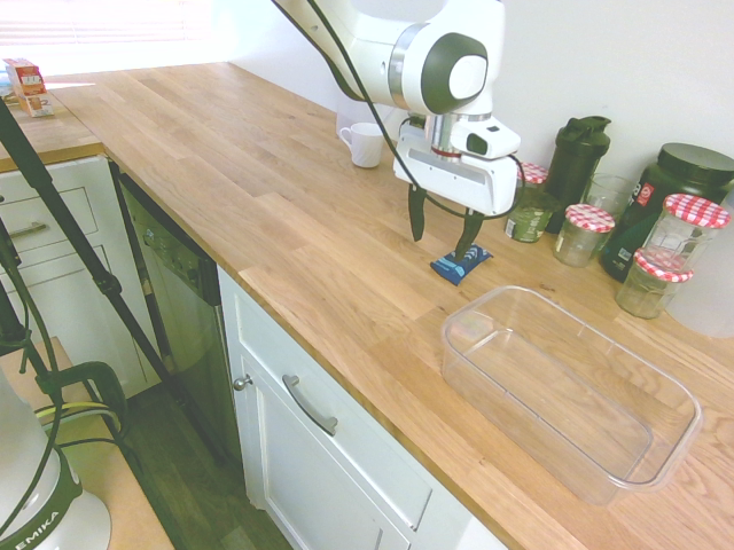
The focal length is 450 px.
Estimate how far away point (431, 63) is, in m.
0.47
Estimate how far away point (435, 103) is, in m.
0.49
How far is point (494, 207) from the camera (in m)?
0.59
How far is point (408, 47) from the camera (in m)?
0.48
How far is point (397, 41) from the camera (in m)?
0.49
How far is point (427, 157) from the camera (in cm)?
65.7
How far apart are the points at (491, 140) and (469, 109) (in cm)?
4.8
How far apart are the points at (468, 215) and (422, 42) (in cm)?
24.7
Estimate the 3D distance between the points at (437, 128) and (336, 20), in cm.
18.4
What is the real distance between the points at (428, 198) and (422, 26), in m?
0.27
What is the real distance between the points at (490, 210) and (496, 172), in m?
0.05
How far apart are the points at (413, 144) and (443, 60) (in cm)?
19.9
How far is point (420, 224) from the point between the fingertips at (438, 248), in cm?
4.9
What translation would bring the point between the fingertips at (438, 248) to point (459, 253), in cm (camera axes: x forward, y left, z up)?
-4.5, -2.4, -1.1
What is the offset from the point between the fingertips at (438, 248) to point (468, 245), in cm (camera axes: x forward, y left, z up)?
-4.4, -3.8, 0.1
